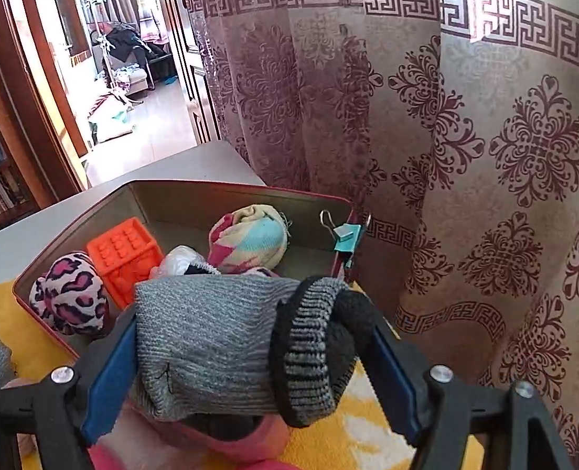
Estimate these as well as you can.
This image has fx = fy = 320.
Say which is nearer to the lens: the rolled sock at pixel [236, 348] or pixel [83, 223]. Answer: the rolled sock at pixel [236, 348]
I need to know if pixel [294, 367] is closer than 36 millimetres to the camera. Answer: no
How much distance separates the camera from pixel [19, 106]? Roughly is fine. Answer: 1044 millimetres
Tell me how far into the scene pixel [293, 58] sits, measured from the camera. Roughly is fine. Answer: 316 millimetres
